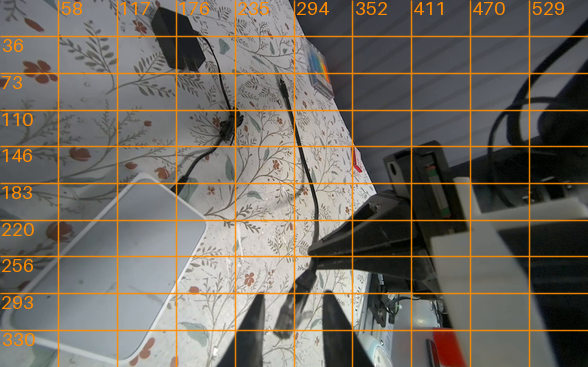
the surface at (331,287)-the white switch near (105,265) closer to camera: the white switch near (105,265)
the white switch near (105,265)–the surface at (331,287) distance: 12.1 inches
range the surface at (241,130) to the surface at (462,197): 10.1 inches
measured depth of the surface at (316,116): 20.2 inches
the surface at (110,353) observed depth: 4.8 inches
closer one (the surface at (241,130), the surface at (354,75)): the surface at (241,130)
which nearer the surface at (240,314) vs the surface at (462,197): the surface at (462,197)
